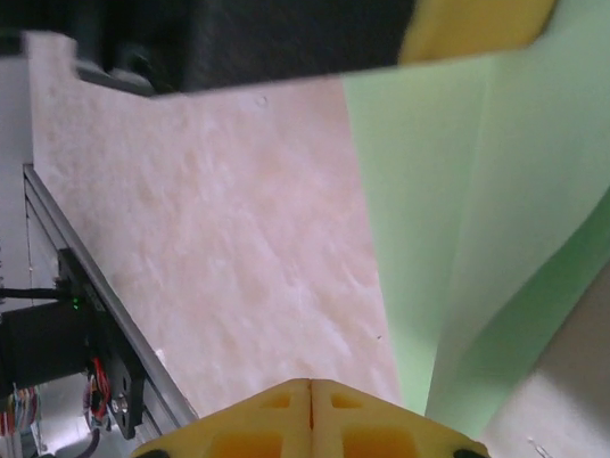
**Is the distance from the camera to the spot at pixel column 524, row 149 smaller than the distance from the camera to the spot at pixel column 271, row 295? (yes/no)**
yes

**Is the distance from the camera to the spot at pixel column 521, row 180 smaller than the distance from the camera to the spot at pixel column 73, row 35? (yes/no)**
no

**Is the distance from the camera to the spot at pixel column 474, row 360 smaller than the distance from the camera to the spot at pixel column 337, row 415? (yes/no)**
no

